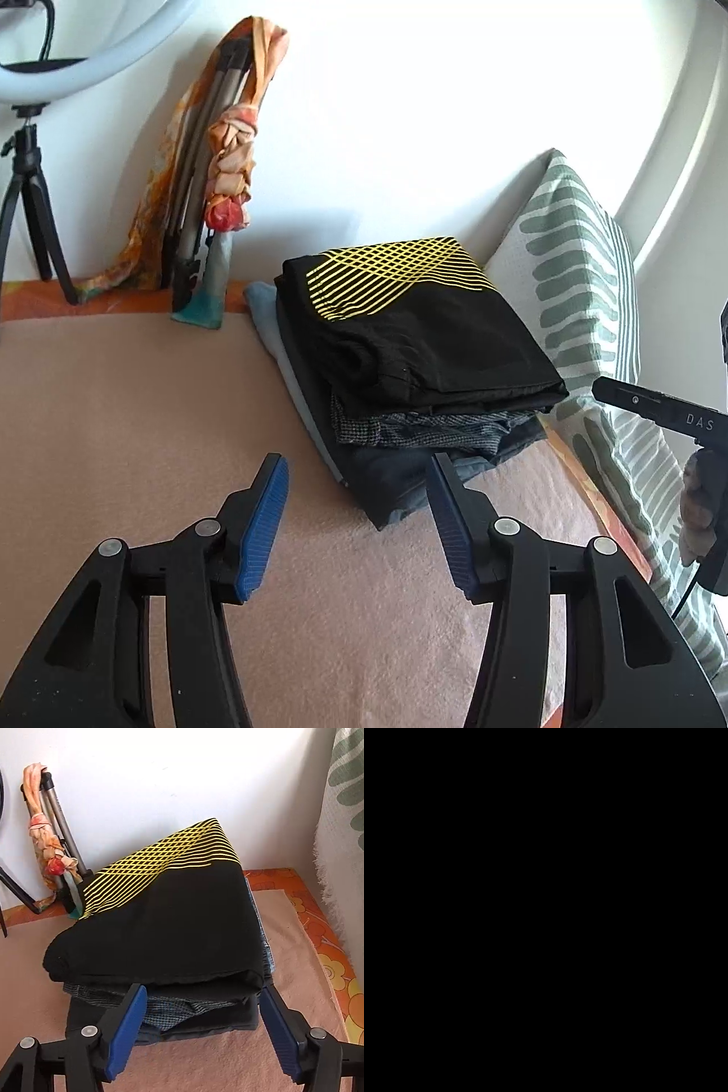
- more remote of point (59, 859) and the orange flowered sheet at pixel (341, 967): point (59, 859)
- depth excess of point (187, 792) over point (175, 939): 17.4 centimetres
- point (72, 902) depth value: 43.2 centimetres
